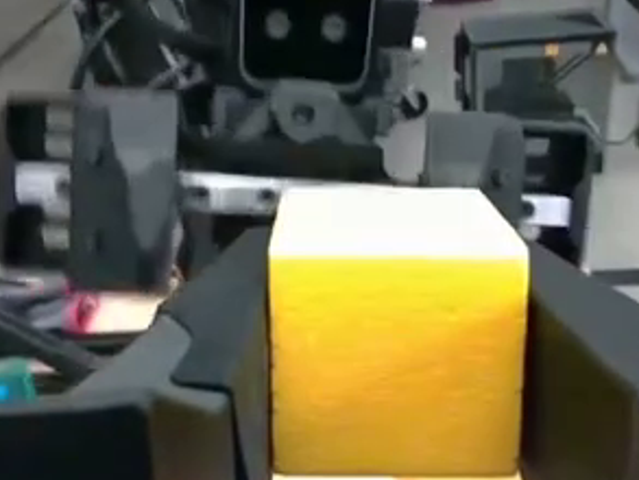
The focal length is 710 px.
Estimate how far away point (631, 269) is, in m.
2.001
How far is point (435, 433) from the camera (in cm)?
8.6
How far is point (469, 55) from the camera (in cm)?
224.3
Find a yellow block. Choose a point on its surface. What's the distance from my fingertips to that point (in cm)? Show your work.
Where the fingertips would meet: at (393, 256), depth: about 10.9 cm
Yellow block: at (398, 260), depth: about 8.2 cm
Ahead = object depth - fingertip depth = 8.2 - 10.9 = -2.7 cm
Right of the fingertips: about -0.2 cm
Down from the fingertips: about -0.4 cm
Straight-line distance = sqrt(ahead^2 + right^2 + down^2) = sqrt((-2.7)^2 + (-0.2)^2 + (-0.4)^2) = 2.7 cm
